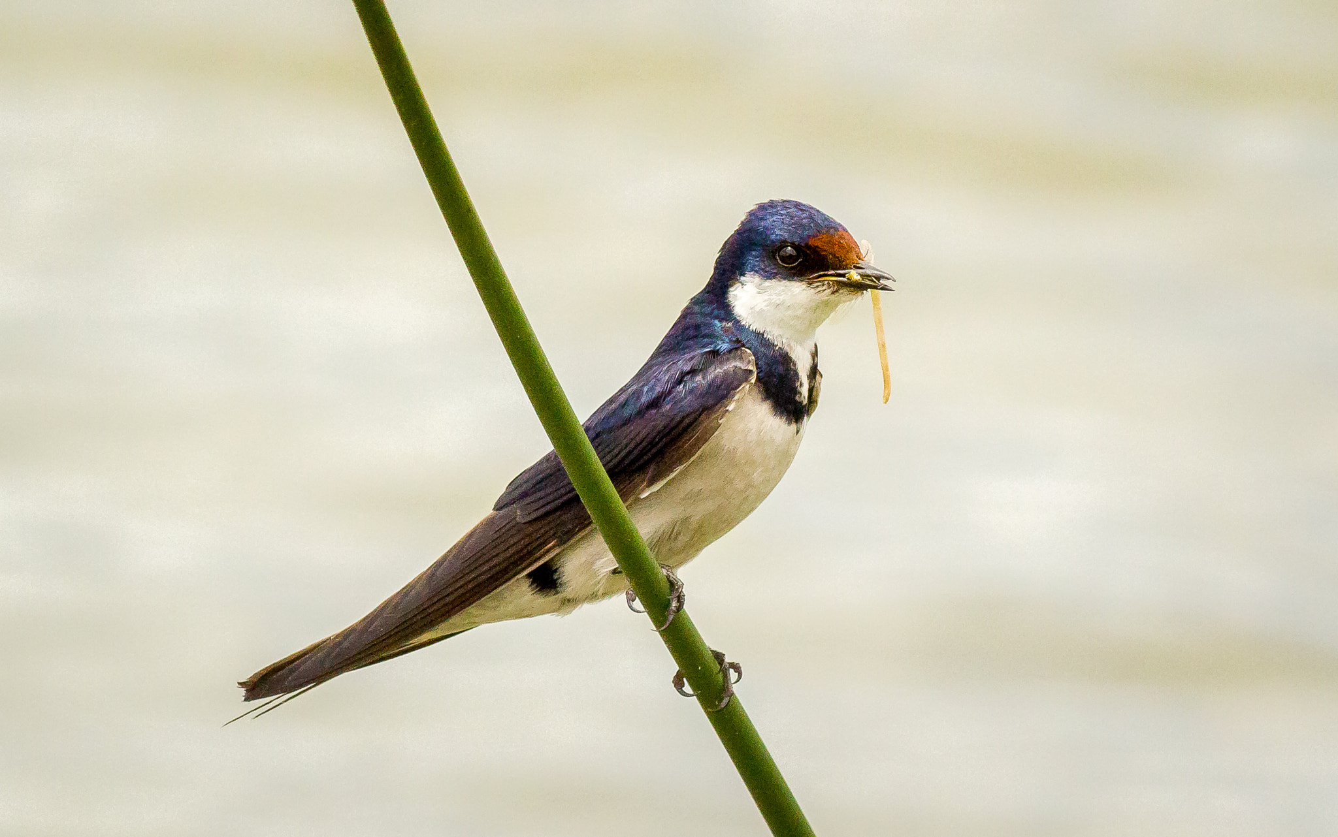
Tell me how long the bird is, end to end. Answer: About 14.7 cm.
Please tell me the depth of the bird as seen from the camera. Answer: About 42.2 cm.
